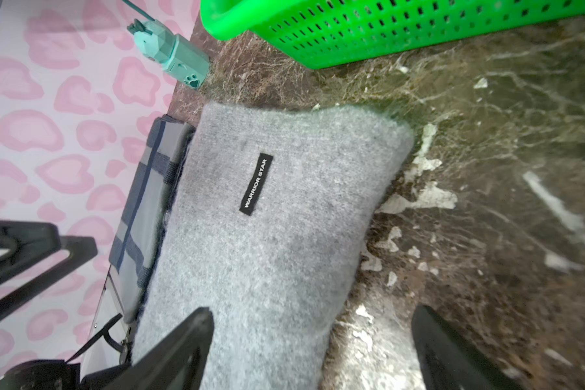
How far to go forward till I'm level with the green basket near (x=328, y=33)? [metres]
0.121 metres
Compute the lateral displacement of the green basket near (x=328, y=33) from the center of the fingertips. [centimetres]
1.2 centimetres to the right
